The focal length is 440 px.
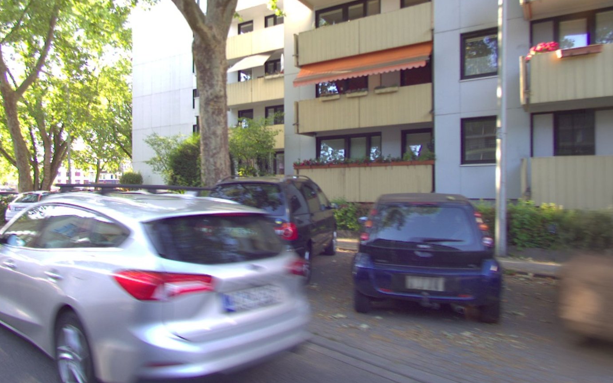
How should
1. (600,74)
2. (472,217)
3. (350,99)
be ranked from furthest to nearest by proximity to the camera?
(350,99)
(600,74)
(472,217)

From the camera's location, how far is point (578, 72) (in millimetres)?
12412

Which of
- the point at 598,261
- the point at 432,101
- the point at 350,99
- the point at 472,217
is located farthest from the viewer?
the point at 350,99

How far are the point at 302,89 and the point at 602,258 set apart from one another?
657 inches

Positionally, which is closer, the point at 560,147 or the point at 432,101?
the point at 560,147

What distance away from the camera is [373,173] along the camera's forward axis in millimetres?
16800

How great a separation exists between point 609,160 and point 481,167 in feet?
11.6

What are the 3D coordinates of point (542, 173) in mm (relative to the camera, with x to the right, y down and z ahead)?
(6275, -475, 12793)

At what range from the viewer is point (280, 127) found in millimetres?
24672

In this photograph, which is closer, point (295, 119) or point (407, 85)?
point (407, 85)

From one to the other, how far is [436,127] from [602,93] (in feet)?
17.0

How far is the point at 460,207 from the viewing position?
562 cm

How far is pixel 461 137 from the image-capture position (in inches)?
605

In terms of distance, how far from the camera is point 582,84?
12359 mm

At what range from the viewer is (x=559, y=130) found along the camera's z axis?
1426 centimetres

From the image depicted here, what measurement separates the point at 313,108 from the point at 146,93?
23373 millimetres

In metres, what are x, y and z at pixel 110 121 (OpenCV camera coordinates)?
(-23.42, -8.10, 50.60)

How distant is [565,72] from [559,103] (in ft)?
5.97

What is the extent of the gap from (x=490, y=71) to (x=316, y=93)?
24.0 ft

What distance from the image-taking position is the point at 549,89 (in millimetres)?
12715

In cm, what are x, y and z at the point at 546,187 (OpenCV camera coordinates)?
(636, -12, 1276)

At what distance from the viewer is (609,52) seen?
1212cm

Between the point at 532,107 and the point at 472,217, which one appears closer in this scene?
the point at 472,217
